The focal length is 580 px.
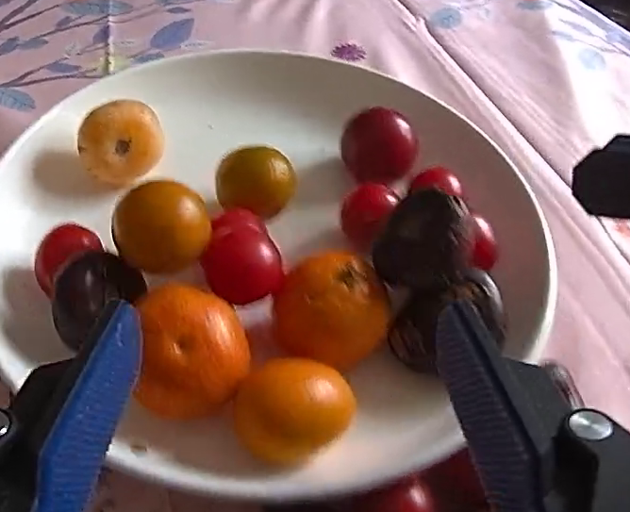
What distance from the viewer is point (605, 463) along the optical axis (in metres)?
0.070

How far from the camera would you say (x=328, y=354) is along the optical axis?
0.686 ft

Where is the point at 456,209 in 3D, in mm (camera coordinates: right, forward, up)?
(53, 213, 16)

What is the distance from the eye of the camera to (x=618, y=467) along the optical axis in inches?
2.75

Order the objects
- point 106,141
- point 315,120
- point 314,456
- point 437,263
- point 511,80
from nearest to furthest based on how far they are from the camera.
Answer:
point 314,456 → point 437,263 → point 106,141 → point 315,120 → point 511,80

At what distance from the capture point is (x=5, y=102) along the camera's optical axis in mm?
331

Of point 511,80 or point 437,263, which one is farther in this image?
point 511,80

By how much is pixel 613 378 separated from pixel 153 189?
214mm

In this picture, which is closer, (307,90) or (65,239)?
(65,239)

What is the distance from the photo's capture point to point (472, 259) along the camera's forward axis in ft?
0.769

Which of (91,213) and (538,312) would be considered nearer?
(538,312)

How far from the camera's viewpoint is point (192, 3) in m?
0.449

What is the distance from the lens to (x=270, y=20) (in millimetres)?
438

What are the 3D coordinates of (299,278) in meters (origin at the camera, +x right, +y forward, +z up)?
(-0.006, 0.211, -0.008)

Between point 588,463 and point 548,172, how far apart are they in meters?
0.290

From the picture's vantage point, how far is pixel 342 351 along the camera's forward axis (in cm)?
21.0

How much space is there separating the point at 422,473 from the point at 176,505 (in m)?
0.087

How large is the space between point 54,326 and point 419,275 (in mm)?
146

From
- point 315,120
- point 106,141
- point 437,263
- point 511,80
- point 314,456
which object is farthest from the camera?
point 511,80

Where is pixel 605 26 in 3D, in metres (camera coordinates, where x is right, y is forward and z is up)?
(0.280, 0.471, 0.207)

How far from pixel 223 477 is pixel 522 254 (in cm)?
16.1

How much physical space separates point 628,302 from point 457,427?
0.459 ft

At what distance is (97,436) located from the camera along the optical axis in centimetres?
9.3
